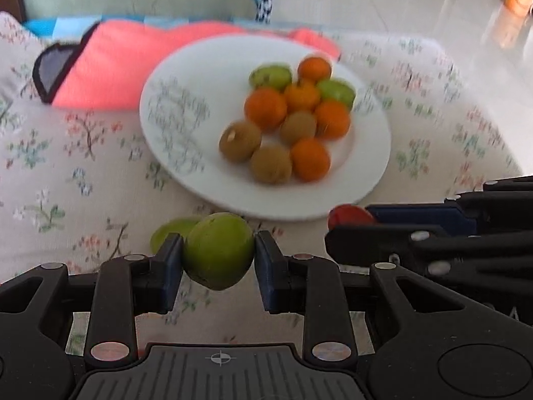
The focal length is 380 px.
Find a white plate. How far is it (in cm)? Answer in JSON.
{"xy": [197, 91], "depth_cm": 31.6}
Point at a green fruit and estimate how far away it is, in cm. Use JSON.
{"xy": [220, 247], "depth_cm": 13.4}
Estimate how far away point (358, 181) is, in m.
0.26
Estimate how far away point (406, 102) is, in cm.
35.7
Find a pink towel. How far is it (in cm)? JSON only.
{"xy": [110, 73], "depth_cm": 31.1}
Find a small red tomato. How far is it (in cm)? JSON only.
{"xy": [346, 215], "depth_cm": 16.5}
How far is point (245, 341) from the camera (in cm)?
19.2
